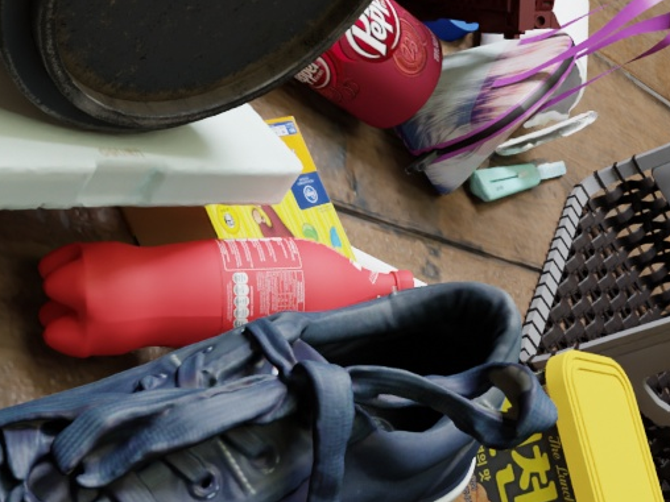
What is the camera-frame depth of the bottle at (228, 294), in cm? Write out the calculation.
Opposite edges: (43, 292), (418, 284)
Real size across the line of sight ≈ 14.2 cm
Size in the image = sqrt((418 - 43)^2 + (292 - 284)^2) = 375 px
Focal length ≈ 1210 px
Depth = focal length * real size / size in the image = 1210 * 14.2 / 375 = 45.8 cm
